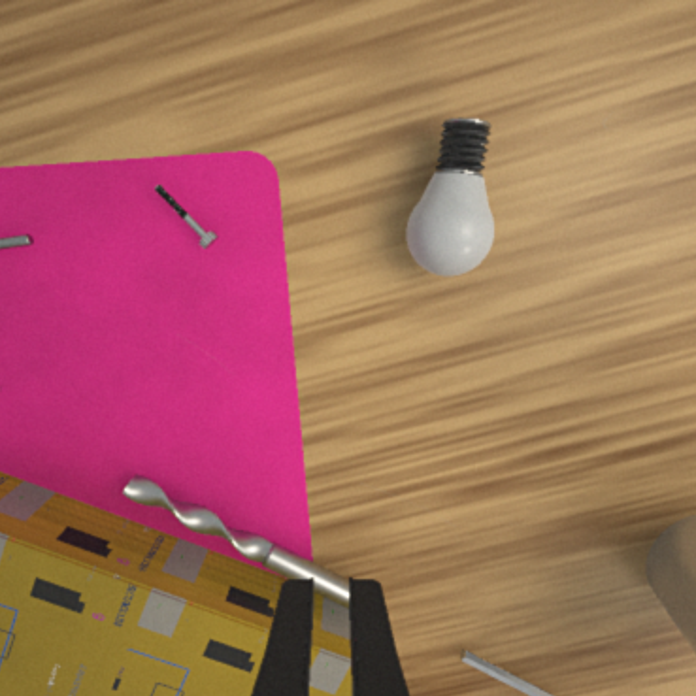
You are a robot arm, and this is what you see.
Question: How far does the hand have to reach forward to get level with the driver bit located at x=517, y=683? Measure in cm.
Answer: 10.2 cm.

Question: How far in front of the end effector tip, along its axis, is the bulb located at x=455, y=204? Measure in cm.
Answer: Estimated 8.6 cm.

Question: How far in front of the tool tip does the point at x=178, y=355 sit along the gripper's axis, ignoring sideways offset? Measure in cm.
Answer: The point at x=178, y=355 is 11.3 cm ahead.

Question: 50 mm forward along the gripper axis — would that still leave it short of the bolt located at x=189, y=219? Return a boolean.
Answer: True

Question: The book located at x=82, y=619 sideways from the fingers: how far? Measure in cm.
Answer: Probably 9.9 cm to the left.

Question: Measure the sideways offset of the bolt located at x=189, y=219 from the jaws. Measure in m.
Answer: Close to 0.053 m to the left.

